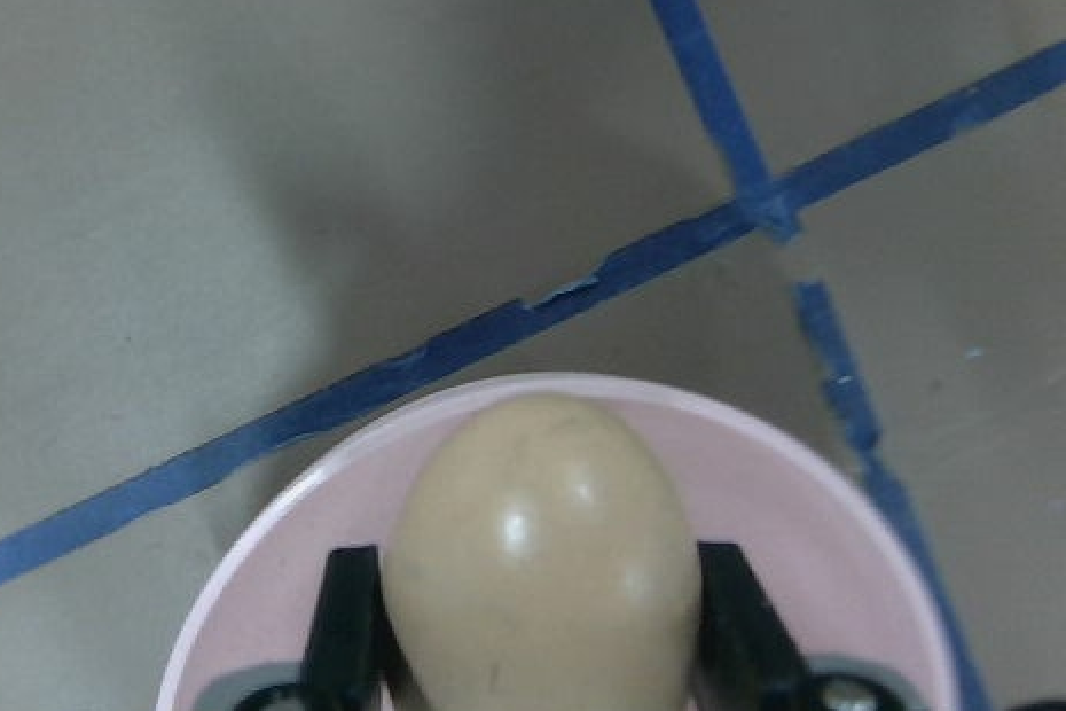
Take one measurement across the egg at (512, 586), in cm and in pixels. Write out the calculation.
Physical size ≈ 4.3 cm
Opposite edges: (383, 586), (700, 586)
Size in the image = 700 - 383 = 317 px
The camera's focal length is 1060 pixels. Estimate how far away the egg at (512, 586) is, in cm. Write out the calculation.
Distance from the camera = focal length * physical size / size in the image = 1060 * 4.3 / 317 = 14.4 cm
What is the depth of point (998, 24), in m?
0.251
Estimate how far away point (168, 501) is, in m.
0.251
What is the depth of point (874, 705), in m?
0.111
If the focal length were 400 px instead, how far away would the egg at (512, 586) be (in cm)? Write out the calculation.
Distance from the camera = focal length * physical size / size in the image = 400 * 4.3 / 317 = 5.4 cm
